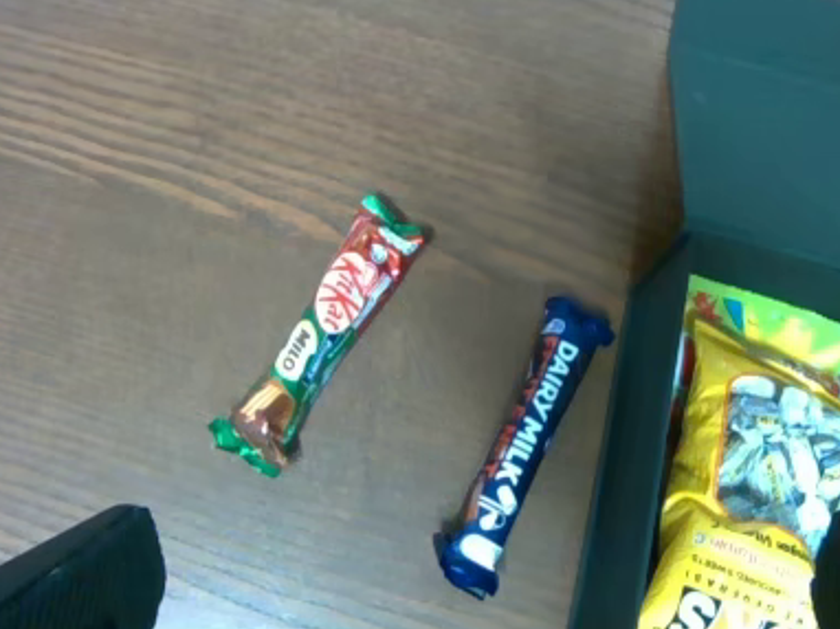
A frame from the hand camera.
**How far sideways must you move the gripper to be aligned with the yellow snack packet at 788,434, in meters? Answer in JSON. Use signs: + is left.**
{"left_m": -0.131}

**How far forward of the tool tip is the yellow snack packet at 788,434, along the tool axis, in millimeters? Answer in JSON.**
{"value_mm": 176}

